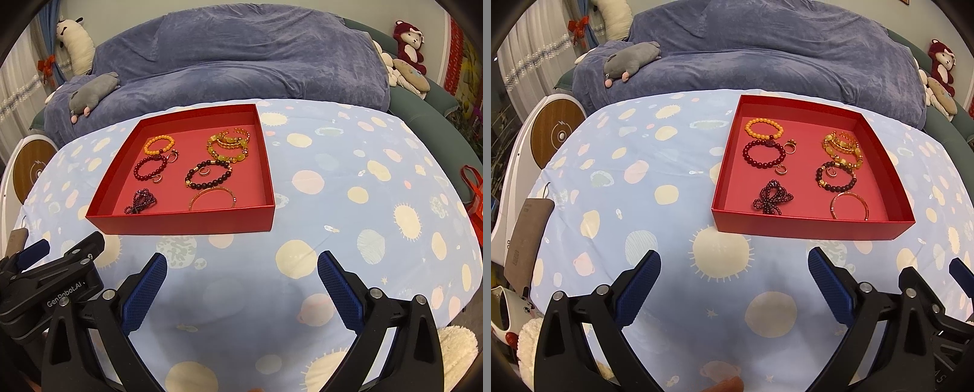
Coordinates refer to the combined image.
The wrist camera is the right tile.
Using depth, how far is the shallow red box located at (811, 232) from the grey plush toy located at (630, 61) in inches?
46.3 in
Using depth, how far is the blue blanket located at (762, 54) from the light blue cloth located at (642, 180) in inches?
38.3 in
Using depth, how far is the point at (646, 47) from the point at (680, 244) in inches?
50.7 in
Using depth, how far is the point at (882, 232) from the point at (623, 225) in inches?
12.7 in
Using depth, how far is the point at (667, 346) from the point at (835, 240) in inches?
8.6 in
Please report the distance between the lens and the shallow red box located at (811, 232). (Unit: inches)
7.0 in
